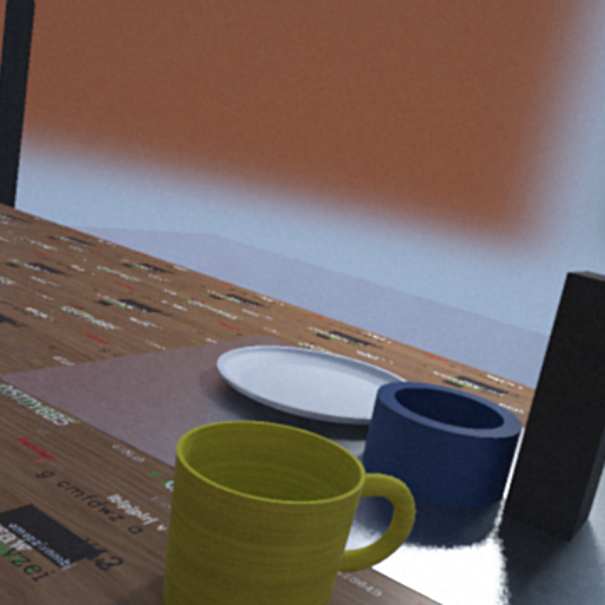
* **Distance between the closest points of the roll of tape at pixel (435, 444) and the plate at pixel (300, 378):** 1.2 cm
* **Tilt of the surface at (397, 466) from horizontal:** 90 deg
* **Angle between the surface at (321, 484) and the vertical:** 3 deg
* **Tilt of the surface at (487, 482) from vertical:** 0 deg
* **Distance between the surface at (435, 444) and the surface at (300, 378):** 21.8 cm
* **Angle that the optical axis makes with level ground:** 11 deg
